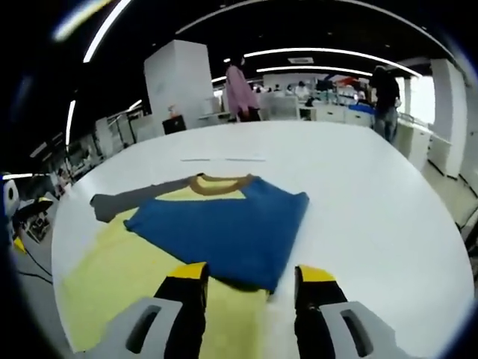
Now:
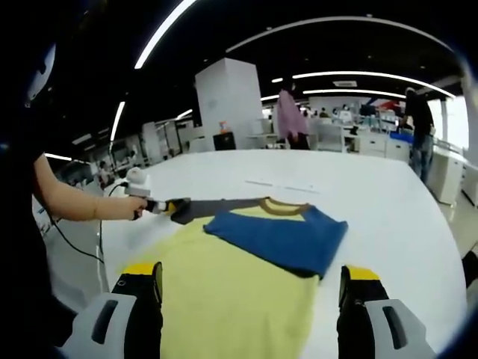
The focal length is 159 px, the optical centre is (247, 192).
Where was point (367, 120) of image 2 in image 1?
[323, 94]
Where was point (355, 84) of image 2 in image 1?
[311, 61]
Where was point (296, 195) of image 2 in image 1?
[238, 167]
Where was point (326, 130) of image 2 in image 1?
[278, 103]
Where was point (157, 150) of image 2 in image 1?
[111, 146]
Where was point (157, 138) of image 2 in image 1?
[111, 134]
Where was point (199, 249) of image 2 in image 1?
[119, 252]
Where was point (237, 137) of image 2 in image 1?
[188, 120]
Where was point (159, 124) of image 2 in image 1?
[111, 119]
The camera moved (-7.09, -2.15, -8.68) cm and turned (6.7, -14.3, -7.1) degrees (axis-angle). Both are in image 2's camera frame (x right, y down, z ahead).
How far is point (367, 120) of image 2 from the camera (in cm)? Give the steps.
In image 1: (323, 94)
Lens distortion: too large to triangulate
Estimated depth ≈ 362.9 cm
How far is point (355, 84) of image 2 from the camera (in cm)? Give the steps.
In image 1: (311, 61)
Lens distortion: too large to triangulate
Estimated depth ≈ 342.3 cm
